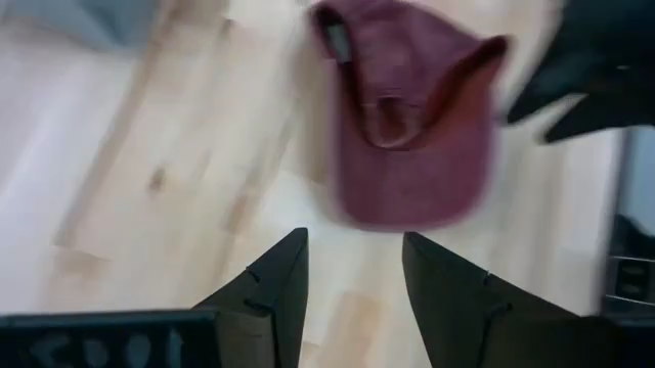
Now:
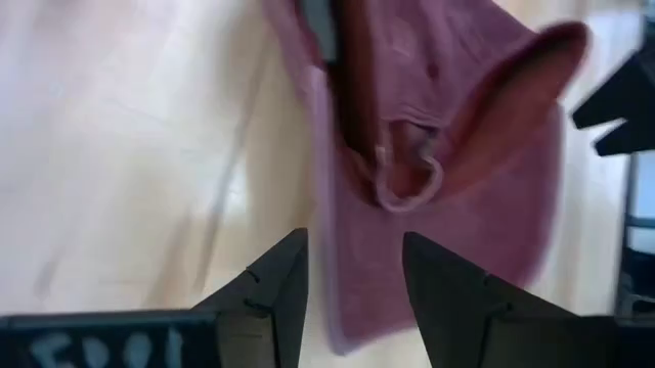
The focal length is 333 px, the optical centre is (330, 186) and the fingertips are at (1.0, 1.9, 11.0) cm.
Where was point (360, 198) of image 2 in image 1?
[360, 143]
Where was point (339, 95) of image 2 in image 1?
[349, 82]
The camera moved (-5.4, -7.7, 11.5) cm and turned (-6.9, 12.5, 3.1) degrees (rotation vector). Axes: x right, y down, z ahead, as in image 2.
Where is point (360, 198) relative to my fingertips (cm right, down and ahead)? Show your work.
Match in image 1: (360, 143)
Lens distortion: small
Corrected for the turn = (360, 143) rotated by (6.9, -12.5, -3.1) degrees = (283, 101)
Disparity in y = 101 − 198 = -97 px
Pixels from centre = 101 − 186 = -85 px
Depth = (focal length × move down − pixels from centre × move ahead) ÷ disparity = (333 × (-7.7) − (-85) × 11.5) ÷ (-97) = (-2564.1 − (-977.5)) ÷ (-97) = -1586.6 ÷ (-97) = 16.4 cm
Right of the camera = (x − centre x) × depth ÷ focal length = (360 − 330) × 16.4 ÷ 333 = 1.5 cm
Down from the camera = (y − centre y) × depth ÷ focal length = (198 − 186) × 16.4 ÷ 333 = 0.6 cm
From the fingertips = (right, down, depth) − fingertips = (1.5, 0.6, 16.4) − (1.0, 1.9, 11.0) = (0.5, -1.3, 5.4) cm
Would closing now pinch that exact spot? no
